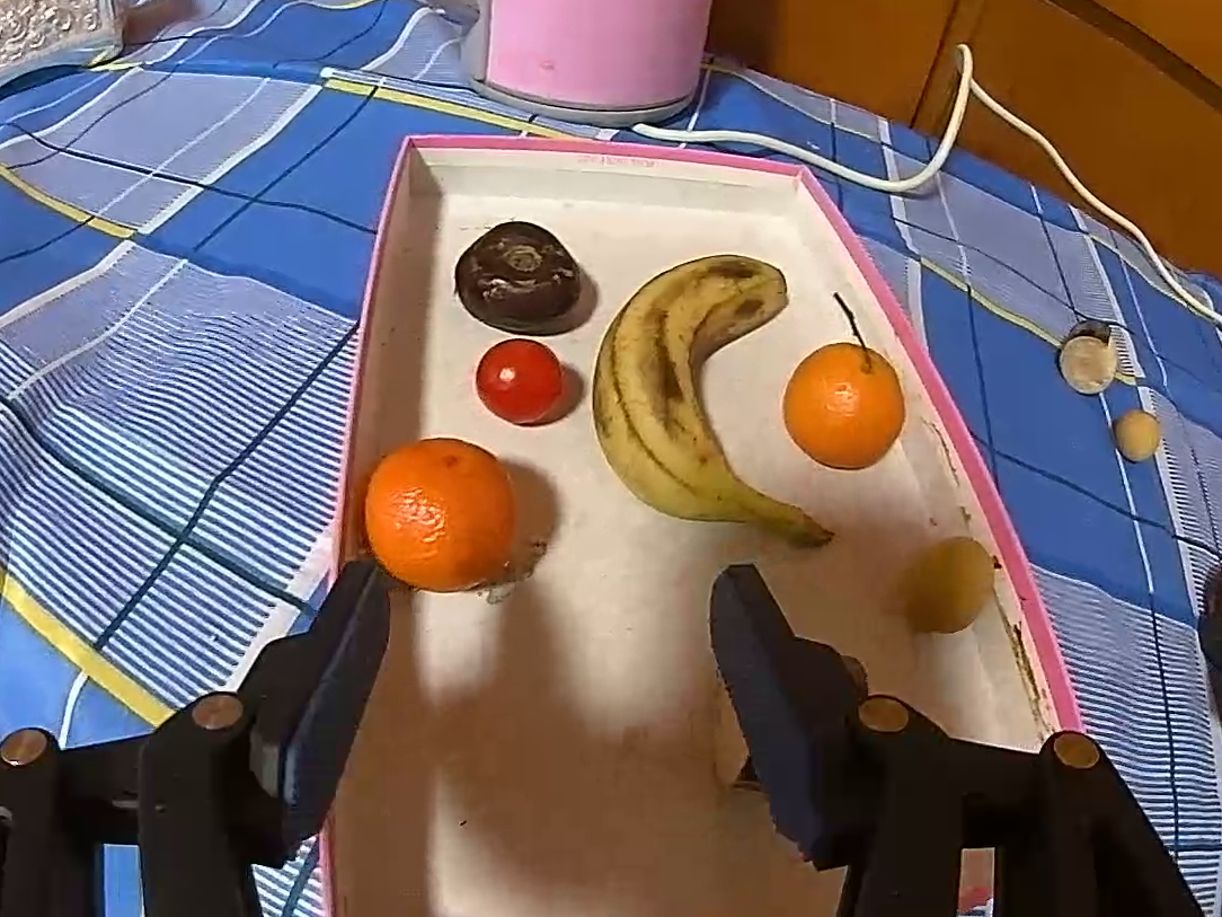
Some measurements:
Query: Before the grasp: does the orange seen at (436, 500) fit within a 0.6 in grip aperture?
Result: No
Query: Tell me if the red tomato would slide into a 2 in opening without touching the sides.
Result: Yes
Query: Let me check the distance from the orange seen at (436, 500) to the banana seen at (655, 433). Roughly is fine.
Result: Roughly 3 in
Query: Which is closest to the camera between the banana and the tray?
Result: The tray
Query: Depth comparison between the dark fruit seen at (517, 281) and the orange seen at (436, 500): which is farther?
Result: The dark fruit
